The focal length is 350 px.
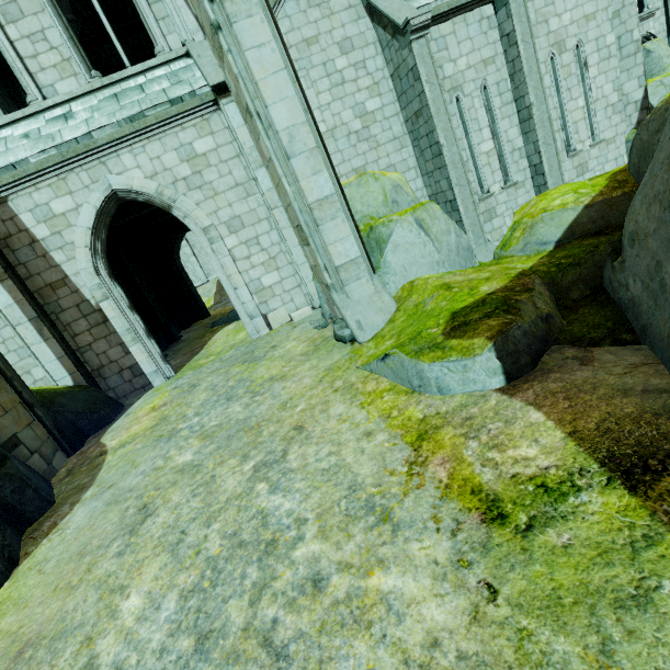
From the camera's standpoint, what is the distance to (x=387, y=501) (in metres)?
2.74

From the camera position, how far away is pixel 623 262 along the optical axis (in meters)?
3.97

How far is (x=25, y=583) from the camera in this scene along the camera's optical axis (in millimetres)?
3723

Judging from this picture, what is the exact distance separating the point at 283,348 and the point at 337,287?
235 centimetres

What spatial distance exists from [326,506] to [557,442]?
1.87m

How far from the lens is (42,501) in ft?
17.0

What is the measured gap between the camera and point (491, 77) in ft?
34.6

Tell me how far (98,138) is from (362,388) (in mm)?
8528

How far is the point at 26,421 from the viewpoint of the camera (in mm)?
6555

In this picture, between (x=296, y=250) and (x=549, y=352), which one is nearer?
(x=549, y=352)

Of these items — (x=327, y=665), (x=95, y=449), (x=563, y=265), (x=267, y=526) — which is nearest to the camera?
(x=327, y=665)

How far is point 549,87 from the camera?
11052mm

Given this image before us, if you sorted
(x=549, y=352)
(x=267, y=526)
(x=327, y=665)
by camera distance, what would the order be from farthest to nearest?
(x=549, y=352), (x=267, y=526), (x=327, y=665)

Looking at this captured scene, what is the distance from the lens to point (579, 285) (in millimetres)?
5053

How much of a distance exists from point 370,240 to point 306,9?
7913mm

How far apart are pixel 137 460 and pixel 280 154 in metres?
5.31

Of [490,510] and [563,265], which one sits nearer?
[490,510]

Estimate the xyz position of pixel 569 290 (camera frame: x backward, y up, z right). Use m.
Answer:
(-5.05, 0.64, 3.33)

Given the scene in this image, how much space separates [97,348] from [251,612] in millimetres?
8935

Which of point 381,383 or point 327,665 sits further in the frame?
point 381,383

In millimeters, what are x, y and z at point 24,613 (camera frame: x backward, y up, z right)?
(-3289, -2671, -2976)

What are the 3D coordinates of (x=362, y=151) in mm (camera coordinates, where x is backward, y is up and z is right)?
(-11042, 5722, 850)

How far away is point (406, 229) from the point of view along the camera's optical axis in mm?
6529
